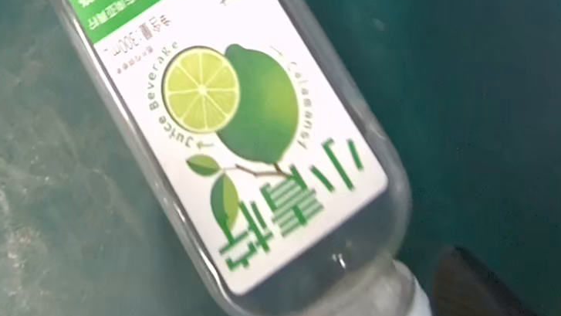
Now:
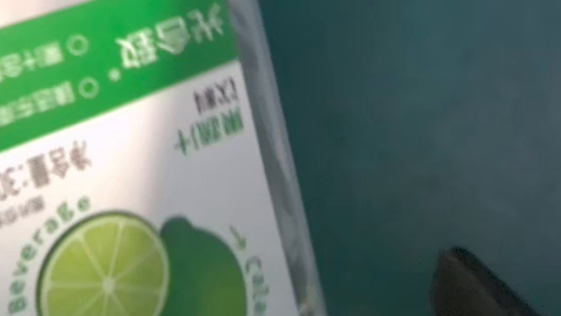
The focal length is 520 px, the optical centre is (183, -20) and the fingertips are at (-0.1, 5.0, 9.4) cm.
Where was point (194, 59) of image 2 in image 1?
out of view
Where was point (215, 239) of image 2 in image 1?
[261, 54]
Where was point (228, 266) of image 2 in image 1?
[274, 69]
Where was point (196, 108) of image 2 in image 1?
out of view
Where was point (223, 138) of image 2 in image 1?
out of view
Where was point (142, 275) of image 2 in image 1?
[221, 81]
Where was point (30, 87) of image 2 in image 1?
out of view
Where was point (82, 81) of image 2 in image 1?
out of view
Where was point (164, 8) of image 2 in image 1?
out of view
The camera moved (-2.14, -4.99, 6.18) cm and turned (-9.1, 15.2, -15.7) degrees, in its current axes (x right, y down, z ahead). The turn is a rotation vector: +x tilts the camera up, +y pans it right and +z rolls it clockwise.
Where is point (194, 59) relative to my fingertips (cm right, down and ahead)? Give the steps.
Match in image 1: out of view, so can't triangulate
Depth by eye: about 8.9 cm
Right of the camera = (x - centre x) * depth / focal length = (194 - 183) * 8.9 / 520 = 0.2 cm
Down from the camera = (y - centre y) * depth / focal length = (59 - (-20)) * 8.9 / 520 = 1.4 cm
From the fingertips = (right, down, depth) - fingertips = (0.2, 1.4, 8.9) - (-0.1, 5.0, 9.4) = (0.3, -3.6, -0.5) cm
Would closing now pinch that exact spot? no
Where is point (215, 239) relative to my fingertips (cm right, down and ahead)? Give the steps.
Match in image 1: (261, 54)
Lens distortion: small
Corrected for the turn = (261, 54) rotated by (9.1, -15.2, 15.7) degrees = (112, -29)
Shift in y = -29 - 239 = -268 px
Pixels from centre = -29 - (-20) = -9 px
Depth = (focal length * move down - pixels from centre * move ahead) / shift = (520 * (-4.99) - (-9) * 6.18) / (-268) = (-2594.8 - (-55.62)) / (-268) = -2539.18 / (-268) = 9.5 cm
Right of the camera: about 0.6 cm
Down from the camera: about 4.4 cm
From the fingertips = (right, down, depth) - fingertips = (0.6, 4.4, 9.5) - (-0.1, 5.0, 9.4) = (0.7, -0.6, 0.1) cm
Would closing now pinch that exact spot? yes
